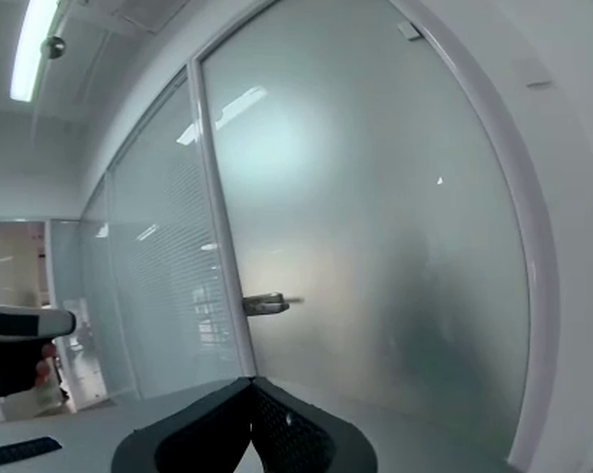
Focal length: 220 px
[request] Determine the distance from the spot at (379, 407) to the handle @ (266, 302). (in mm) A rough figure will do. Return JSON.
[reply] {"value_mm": 497}
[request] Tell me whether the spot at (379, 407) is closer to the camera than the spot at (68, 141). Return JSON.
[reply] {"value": true}
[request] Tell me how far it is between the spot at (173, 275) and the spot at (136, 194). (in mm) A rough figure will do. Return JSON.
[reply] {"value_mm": 644}
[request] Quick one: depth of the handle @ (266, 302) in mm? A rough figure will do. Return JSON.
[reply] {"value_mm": 726}
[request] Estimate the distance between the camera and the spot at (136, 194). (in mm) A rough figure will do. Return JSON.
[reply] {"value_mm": 1126}
